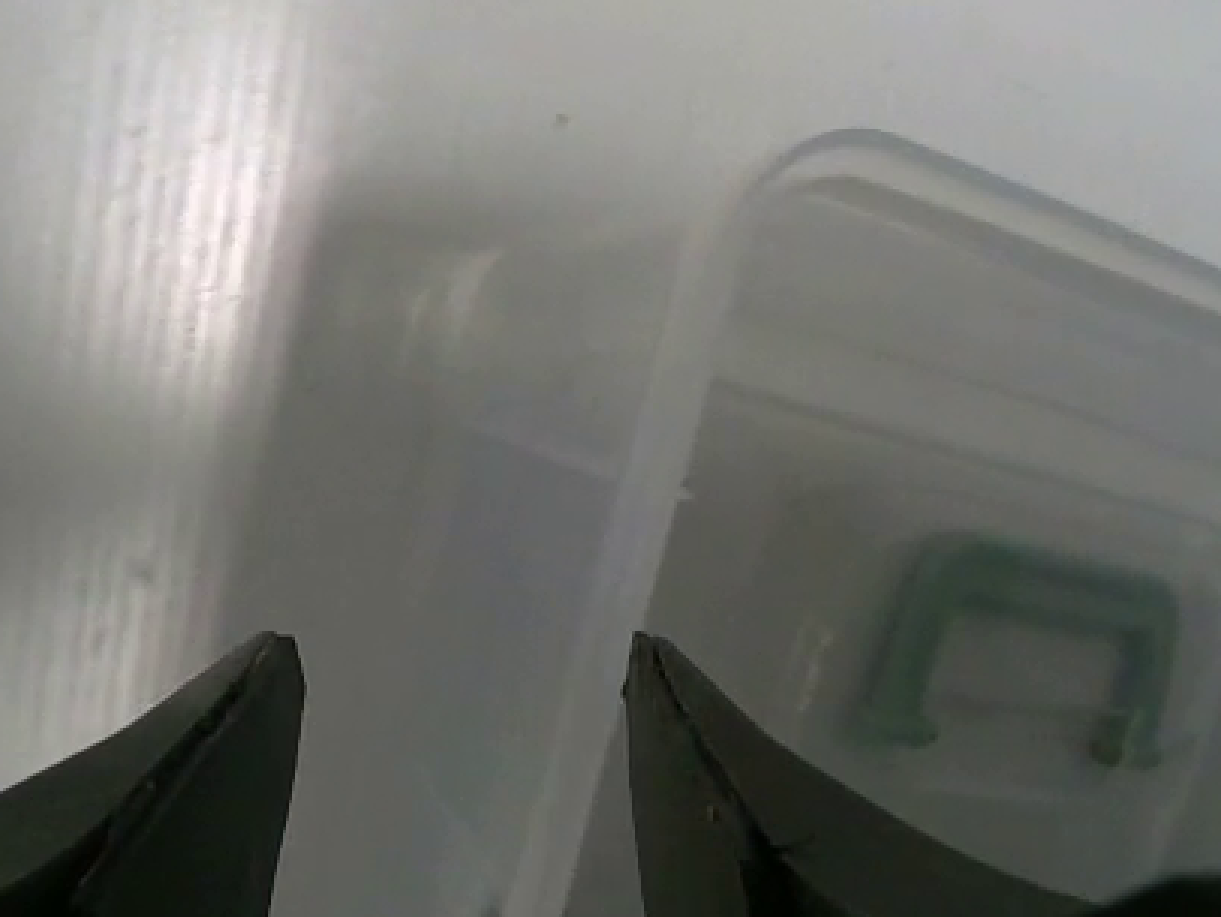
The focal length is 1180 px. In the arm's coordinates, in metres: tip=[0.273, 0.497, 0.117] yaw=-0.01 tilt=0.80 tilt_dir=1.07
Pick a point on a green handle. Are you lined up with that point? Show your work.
Green handle: pixel (1033, 587)
Spot straight below the gripper: (264, 521)
Gap right in the image ~ 0.219 m
Gap up in the image ~ -0.036 m
Image right, in the arm's axes = (cos(yaw), sin(yaw)) = (cos(-0.01), sin(-0.01)) = (1.000, -0.010)
Image up, in the arm's axes = (-sin(yaw), cos(yaw)) = (0.010, 1.000)
Move = gap right * image right + gap up * image up = 0.219 * (1.000, -0.010) + (-0.036) * (0.010, 1.000) = (0.219, -0.038) m
Goal = tip + move = (0.273, 0.497) + (0.219, -0.038) = (0.492, 0.459) m
Length of the move = sqrt(0.219**2 + (-0.038)**2) = 0.222 m
Lined up (within 0.02 m)? 0.222 >= 0.02, so no
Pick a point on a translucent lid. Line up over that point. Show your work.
Translucent lid: pixel (960, 545)
Spot straight below the gripper: (264, 521)
Gap right in the image ~ 0.189 m
Gap up in the image ~ -0.021 m
Image right, in the arm's axes = (cos(yaw), sin(yaw)) = (cos(-0.01), sin(-0.01)) = (1.000, -0.010)
Image up, in the arm's axes = (-sin(yaw), cos(yaw)) = (0.010, 1.000)
Move = gap right * image right + gap up * image up = 0.189 * (1.000, -0.010) + (-0.021) * (0.010, 1.000) = (0.189, -0.023) m
Goal = tip + move = (0.273, 0.497) + (0.189, -0.023) = (0.462, 0.474) m
Length of the move = sqrt(0.189**2 + (-0.023)**2) = 0.190 m
Lined up before the move (within 0.02 m)? 0.190 >= 0.02, so no
